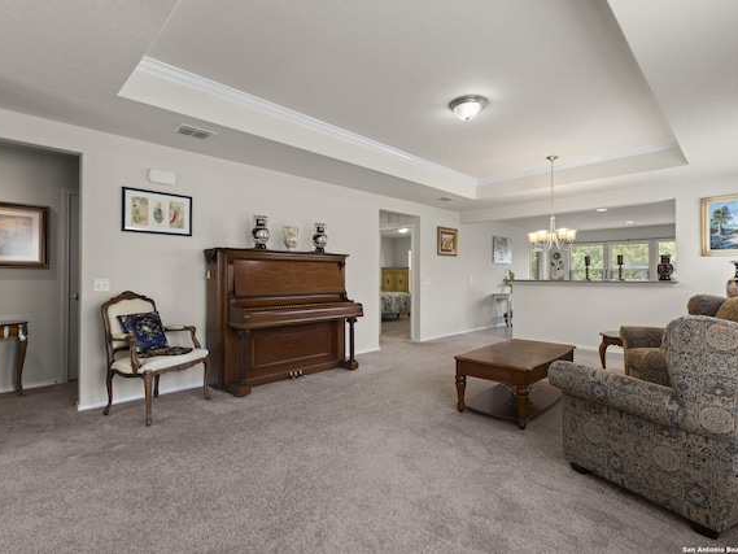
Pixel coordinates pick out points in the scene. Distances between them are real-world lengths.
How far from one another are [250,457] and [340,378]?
1.87 m

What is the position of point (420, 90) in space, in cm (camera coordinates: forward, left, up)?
(306, -42, 150)

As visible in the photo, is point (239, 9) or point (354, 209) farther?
point (354, 209)

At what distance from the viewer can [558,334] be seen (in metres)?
5.91

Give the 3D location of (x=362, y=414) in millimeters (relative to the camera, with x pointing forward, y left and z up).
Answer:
(3074, 48, -1106)

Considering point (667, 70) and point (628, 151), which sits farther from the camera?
point (628, 151)

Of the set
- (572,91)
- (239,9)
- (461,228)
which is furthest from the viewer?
(461,228)

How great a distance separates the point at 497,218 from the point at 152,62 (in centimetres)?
549

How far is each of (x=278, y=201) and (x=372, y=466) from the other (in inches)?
127

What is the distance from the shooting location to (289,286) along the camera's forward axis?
4.25 metres

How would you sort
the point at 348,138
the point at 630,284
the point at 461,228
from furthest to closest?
the point at 461,228, the point at 630,284, the point at 348,138

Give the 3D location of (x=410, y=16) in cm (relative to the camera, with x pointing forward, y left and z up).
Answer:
(220, -24, 150)

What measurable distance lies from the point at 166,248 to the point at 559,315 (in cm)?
546

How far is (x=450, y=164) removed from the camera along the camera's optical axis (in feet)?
16.7

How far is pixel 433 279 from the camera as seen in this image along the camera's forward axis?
21.9ft

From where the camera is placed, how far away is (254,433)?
2721 millimetres

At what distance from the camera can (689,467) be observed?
5.32 feet

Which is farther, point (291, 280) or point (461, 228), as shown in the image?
point (461, 228)

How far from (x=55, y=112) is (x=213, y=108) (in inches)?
44.9

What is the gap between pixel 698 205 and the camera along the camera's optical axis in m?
4.68

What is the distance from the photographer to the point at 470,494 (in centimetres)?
194

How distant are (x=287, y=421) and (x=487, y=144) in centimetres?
354

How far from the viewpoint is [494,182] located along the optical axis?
19.0 feet
